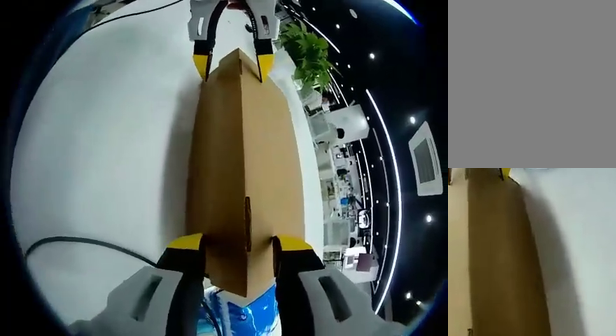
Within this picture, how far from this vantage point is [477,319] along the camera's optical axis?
3.78 inches

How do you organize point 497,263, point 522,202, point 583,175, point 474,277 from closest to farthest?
point 474,277, point 497,263, point 583,175, point 522,202

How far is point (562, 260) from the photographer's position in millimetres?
178

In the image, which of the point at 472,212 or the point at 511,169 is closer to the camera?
the point at 472,212

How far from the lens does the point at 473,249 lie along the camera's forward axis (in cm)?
12.1

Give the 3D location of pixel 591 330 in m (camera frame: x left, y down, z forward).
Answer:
(-0.055, 0.063, 0.134)

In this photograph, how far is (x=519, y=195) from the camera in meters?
0.232

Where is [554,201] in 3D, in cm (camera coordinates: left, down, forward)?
(-3.0, -6.3, 20.9)

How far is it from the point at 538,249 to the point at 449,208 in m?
0.107

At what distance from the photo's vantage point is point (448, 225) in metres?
0.155

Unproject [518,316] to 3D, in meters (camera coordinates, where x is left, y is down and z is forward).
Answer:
(0.010, 0.049, 0.125)

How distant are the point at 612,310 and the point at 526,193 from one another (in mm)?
189

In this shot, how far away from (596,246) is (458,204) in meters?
0.136

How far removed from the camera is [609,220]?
0.518 feet

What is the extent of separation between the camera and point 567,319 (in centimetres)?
15.1

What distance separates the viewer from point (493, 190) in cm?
18.5

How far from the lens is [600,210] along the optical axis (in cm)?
16.7

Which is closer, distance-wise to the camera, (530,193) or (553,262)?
(553,262)

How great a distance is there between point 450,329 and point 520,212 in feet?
0.507

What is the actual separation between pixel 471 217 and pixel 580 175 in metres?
0.142

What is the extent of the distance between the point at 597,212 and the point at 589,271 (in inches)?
2.41

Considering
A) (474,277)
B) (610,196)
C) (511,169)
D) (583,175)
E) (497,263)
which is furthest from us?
(511,169)

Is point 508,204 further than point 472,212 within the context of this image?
Yes
